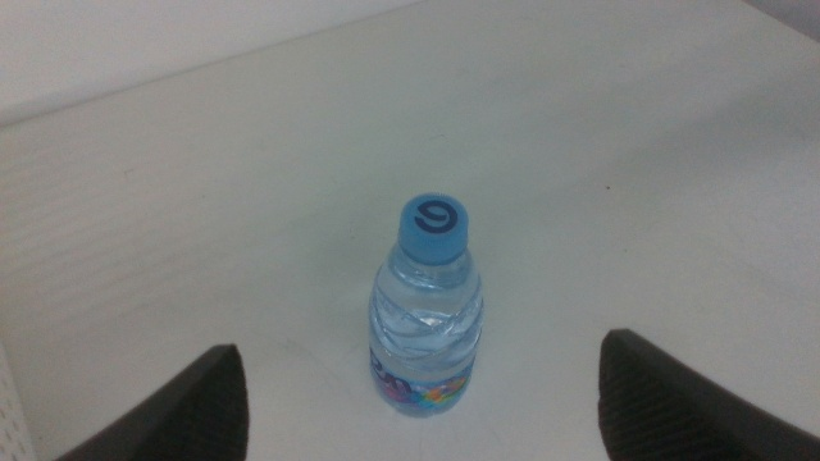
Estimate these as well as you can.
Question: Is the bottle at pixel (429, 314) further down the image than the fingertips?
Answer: No.

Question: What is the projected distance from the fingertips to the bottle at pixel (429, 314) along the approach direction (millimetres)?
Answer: 163 millimetres.

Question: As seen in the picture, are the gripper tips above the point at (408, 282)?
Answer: No.

